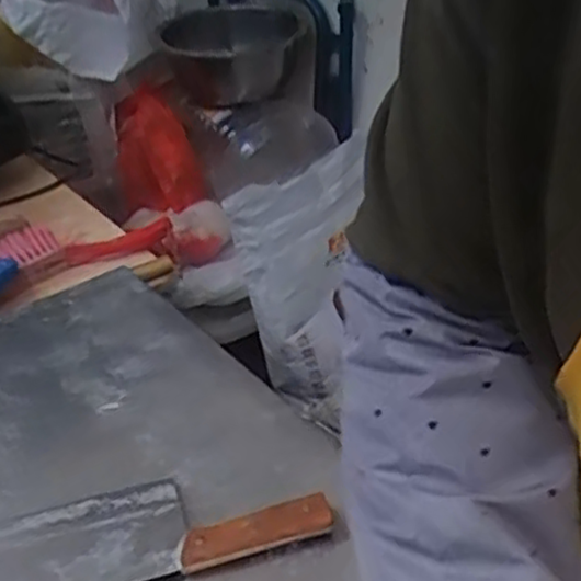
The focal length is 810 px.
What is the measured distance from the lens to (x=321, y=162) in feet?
4.296

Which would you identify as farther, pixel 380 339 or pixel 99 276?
pixel 99 276

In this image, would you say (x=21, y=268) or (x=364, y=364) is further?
(x=21, y=268)

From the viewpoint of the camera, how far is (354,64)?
60.24 inches

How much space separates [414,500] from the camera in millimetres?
372

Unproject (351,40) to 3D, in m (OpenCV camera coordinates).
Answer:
(0.113, -0.465, 1.525)

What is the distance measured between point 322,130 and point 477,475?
3.899 feet

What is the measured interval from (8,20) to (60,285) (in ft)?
2.274

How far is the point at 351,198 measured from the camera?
1.331 meters

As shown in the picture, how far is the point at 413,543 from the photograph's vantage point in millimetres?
370

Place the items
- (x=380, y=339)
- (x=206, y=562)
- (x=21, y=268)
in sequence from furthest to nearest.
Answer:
1. (x=21, y=268)
2. (x=206, y=562)
3. (x=380, y=339)

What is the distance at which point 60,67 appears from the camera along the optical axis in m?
1.512

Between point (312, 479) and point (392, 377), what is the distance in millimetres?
321

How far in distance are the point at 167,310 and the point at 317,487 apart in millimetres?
294

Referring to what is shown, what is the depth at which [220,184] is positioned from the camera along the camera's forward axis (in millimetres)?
1561

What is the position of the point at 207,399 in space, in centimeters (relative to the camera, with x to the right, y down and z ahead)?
(-7.7, 10.1, 74.9)

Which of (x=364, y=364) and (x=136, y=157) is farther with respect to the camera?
(x=136, y=157)

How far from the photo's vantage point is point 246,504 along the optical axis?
2.164ft

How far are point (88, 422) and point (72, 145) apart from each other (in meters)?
0.857

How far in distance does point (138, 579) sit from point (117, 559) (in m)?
0.023

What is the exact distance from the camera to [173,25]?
1.620m

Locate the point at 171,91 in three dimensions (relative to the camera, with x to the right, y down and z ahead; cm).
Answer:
(-23.2, -38.7, 159.5)

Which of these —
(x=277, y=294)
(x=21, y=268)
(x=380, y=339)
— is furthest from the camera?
(x=277, y=294)
